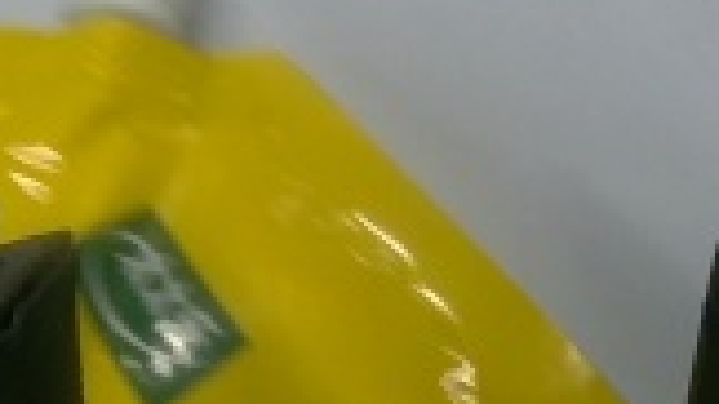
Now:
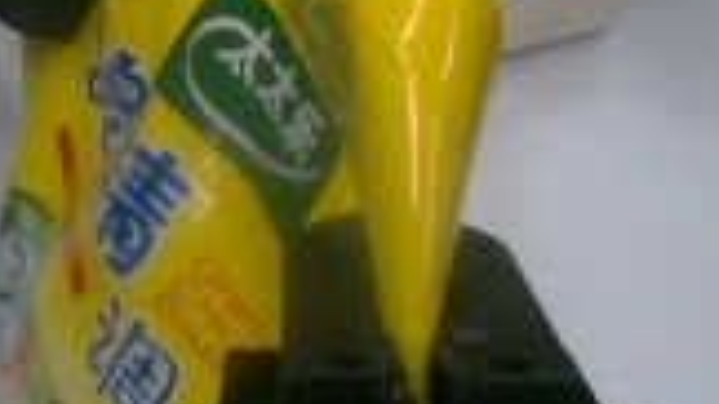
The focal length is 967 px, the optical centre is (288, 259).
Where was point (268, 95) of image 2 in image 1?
moved
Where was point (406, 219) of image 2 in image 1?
moved
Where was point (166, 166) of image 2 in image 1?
moved
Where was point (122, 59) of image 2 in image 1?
moved
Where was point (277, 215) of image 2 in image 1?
moved
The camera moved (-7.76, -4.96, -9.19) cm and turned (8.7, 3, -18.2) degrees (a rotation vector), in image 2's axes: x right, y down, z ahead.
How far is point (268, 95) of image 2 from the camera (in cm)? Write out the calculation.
Same point in image 1: it moved, so can't triangulate
Depth by eye ≈ 11.2 cm
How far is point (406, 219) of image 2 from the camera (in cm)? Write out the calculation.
Same point in image 1: it moved, so can't triangulate
Depth by eye ≈ 8.9 cm
